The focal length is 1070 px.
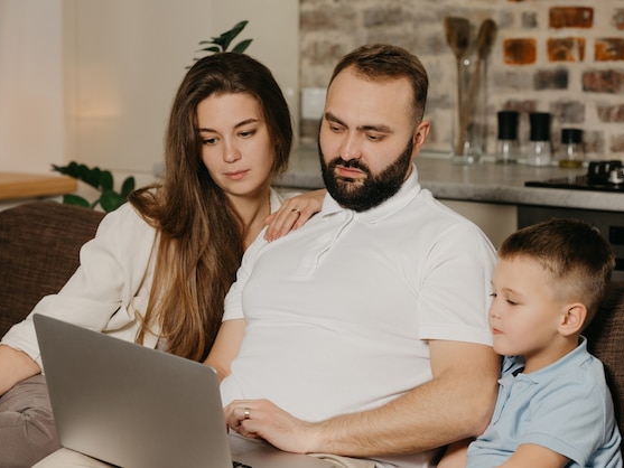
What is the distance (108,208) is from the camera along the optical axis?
3612 mm

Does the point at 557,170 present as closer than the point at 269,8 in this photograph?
Yes

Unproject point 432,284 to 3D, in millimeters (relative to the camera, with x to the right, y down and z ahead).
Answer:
(216, 91, 1909)

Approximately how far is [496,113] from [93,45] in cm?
161

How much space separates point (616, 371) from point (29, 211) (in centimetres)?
160

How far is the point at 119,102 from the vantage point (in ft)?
13.9

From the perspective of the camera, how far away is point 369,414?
1.87 metres

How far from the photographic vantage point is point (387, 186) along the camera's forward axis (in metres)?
2.05

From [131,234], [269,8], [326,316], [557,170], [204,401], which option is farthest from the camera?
[269,8]

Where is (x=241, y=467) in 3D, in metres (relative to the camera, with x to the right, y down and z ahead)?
(-0.12, 0.39, 1.80)

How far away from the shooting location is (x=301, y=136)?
4.28 m

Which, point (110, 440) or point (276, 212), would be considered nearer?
point (110, 440)

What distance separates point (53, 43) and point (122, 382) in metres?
2.76

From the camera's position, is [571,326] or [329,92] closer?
[571,326]

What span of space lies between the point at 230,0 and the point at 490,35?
3.18ft

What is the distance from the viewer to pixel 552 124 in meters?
3.72

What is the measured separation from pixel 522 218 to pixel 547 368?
1.32 meters

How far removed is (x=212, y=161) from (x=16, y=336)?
573mm

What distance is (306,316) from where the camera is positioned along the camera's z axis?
205 cm

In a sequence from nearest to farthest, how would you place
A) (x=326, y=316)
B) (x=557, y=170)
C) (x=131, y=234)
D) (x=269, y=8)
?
(x=326, y=316), (x=131, y=234), (x=557, y=170), (x=269, y=8)

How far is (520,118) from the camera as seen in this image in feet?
12.4

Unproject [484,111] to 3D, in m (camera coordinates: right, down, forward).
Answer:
(0.62, -0.44, 3.87)

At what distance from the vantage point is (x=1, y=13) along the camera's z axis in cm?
430
